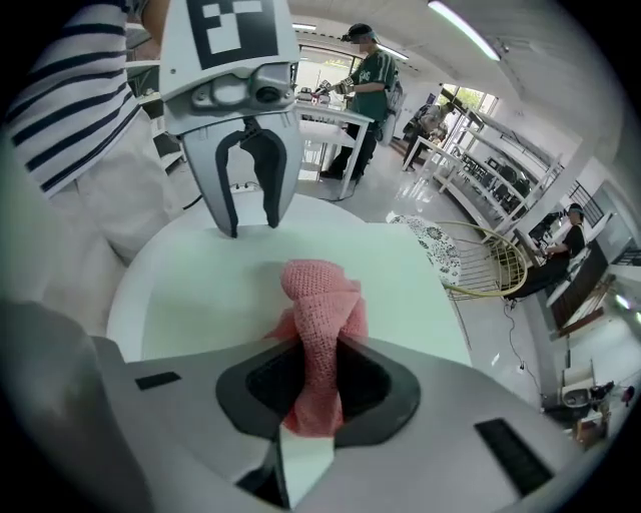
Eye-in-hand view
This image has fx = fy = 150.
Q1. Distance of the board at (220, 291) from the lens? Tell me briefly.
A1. About 12 cm from the camera.

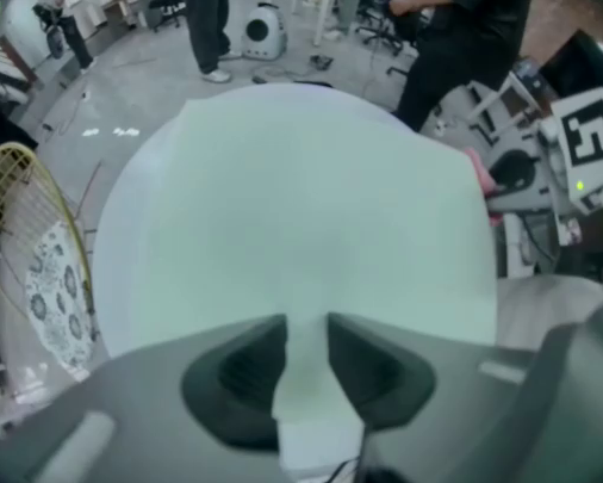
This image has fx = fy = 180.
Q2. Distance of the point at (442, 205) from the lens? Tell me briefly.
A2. About 15 cm from the camera.

